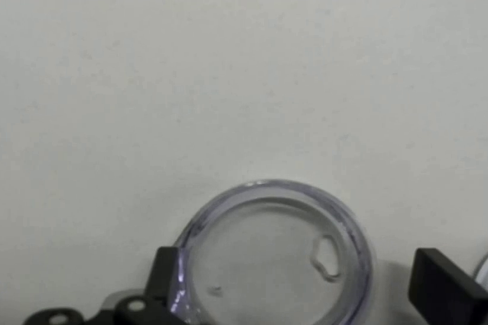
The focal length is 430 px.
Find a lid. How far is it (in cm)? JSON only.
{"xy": [276, 273], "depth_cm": 17.6}
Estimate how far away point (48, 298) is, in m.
0.181
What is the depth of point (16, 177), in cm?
16.8
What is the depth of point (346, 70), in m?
0.157
